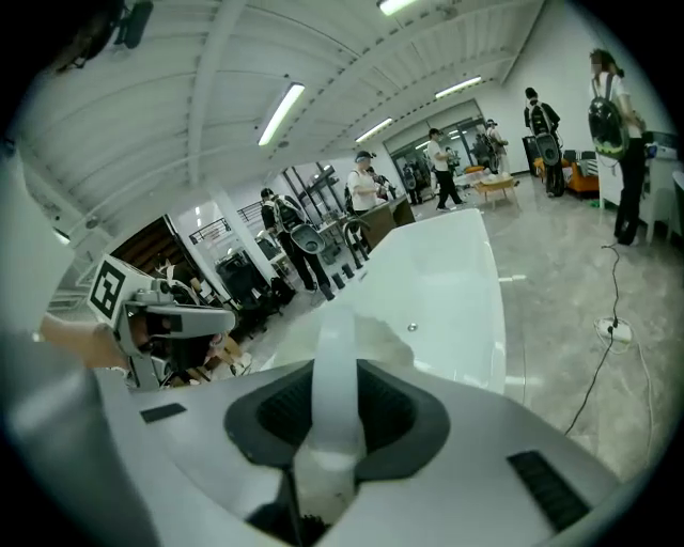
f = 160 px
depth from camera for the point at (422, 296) It's roughly 1133 millimetres from the lens.
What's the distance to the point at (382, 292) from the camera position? I'd estimate 1054 millimetres.
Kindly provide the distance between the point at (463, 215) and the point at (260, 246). They're about 3468 millimetres apart.
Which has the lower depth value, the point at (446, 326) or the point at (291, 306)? That's the point at (446, 326).
